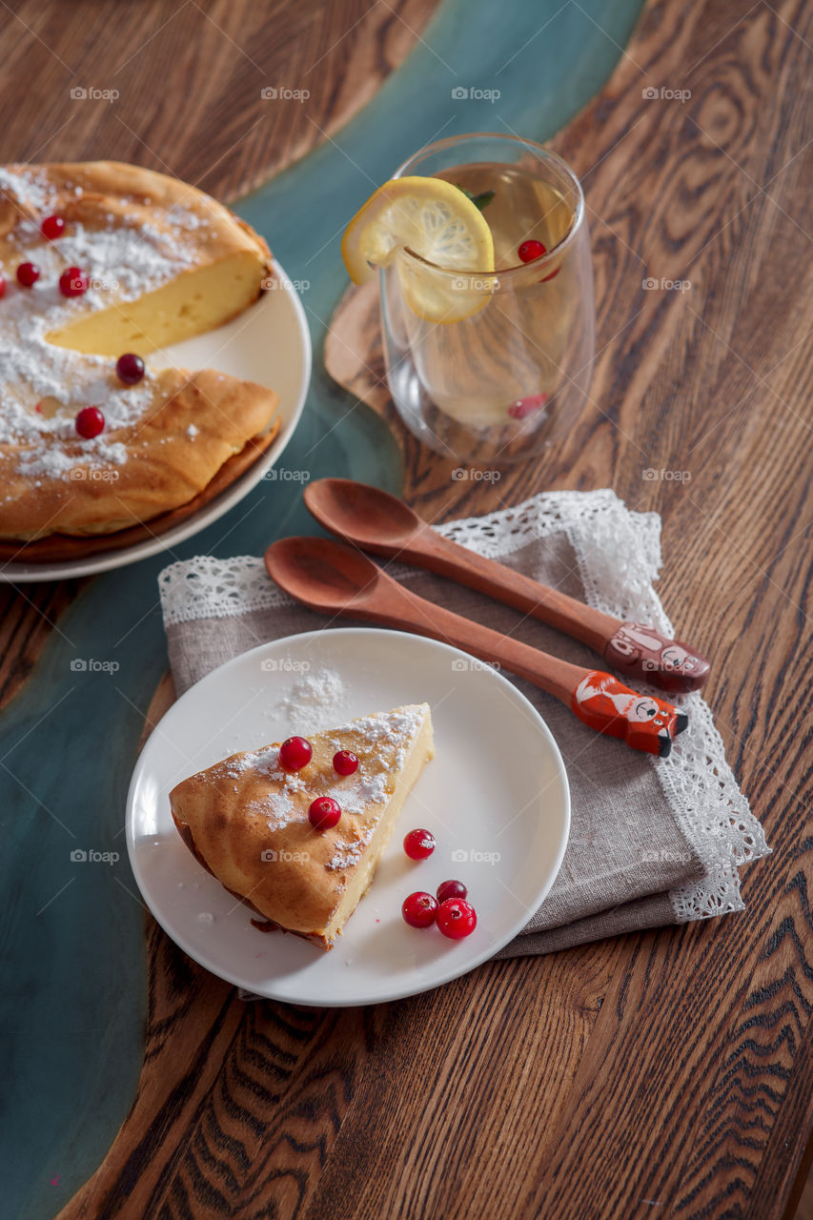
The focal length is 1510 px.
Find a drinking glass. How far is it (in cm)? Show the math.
Location: (497, 309)
Endpoints: (477, 462), (517, 138)
Size in pixels = sqrt((517 - 477)**2 + (462 - 138)**2) = 326 px
Real size ~ 12.8 cm
Depth = focal length * real size / size in pixels = 1510 * 12.8 / 326 = 59.3 cm
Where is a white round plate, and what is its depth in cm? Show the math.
Location: (449, 800)
Endpoints: (127, 846), (566, 784)
Size in pixels = sqrt((566 - 127)**2 + (846 - 784)**2) = 443 px
Real size ~ 15.8 cm
Depth = focal length * real size / size in pixels = 1510 * 15.8 / 443 = 53.9 cm
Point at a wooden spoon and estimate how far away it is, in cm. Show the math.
Location: (408, 611)
Endpoints: (269, 549), (679, 732)
Size in pixels = sqrt((679 - 269)**2 + (732 - 549)**2) = 449 px
Real size ~ 17.2 cm
Depth = focal length * real size / size in pixels = 1510 * 17.2 / 449 = 57.8 cm
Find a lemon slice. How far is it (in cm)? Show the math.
Location: (427, 238)
Endpoints: (365, 204), (490, 294)
Size in pixels = sqrt((490 - 365)**2 + (294 - 204)**2) = 154 px
Real size ~ 5.7 cm
Depth = focal length * real size / size in pixels = 1510 * 5.7 / 154 = 55.9 cm
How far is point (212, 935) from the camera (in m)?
0.51
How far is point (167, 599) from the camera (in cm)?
59.1
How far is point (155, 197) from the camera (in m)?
0.67
